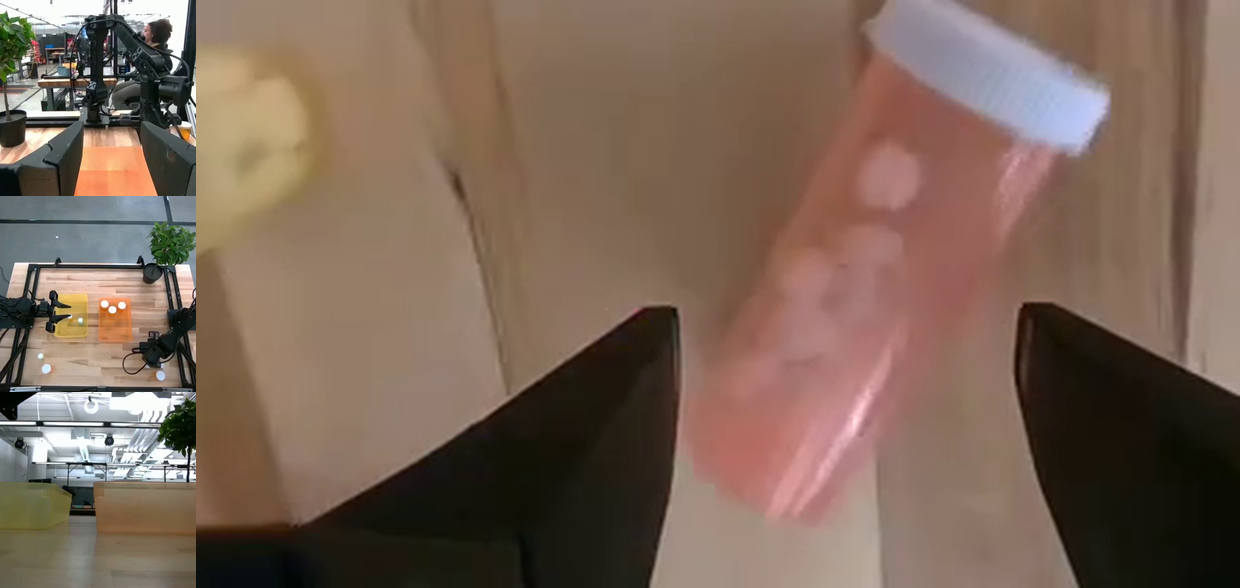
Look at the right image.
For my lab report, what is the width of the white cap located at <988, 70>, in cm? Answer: 1.0 cm
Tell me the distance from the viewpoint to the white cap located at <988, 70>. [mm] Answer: 102 mm
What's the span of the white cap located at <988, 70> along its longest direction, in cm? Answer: 2.9 cm
